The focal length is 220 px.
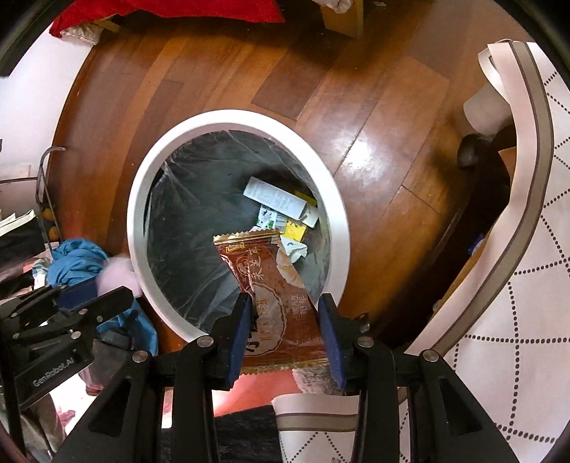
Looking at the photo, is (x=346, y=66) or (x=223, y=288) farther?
(x=346, y=66)

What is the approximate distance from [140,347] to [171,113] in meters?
0.66

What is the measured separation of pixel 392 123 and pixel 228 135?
33.5cm

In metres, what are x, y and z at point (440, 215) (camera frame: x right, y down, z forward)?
(0.304, -0.035, 0.361)

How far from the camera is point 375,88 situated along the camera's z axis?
0.36m

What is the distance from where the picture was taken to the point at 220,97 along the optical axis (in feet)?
1.49

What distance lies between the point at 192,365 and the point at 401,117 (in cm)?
47.9

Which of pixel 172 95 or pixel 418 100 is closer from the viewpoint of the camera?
pixel 418 100

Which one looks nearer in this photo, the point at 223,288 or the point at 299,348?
the point at 299,348

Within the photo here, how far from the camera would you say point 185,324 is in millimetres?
226

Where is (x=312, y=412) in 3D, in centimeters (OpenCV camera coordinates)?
(3.3, 20.9, 19.5)

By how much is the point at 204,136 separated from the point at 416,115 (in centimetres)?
39.8

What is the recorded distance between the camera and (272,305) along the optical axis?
4.48 inches

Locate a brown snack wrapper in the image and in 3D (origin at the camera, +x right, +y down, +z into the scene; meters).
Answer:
(264,279), at (-0.011, 0.026, 0.119)

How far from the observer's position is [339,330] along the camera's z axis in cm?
8.2

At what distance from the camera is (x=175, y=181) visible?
0.24 m

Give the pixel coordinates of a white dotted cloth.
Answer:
[520,304]

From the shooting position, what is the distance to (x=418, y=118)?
34.6 cm

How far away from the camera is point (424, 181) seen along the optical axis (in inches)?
14.26
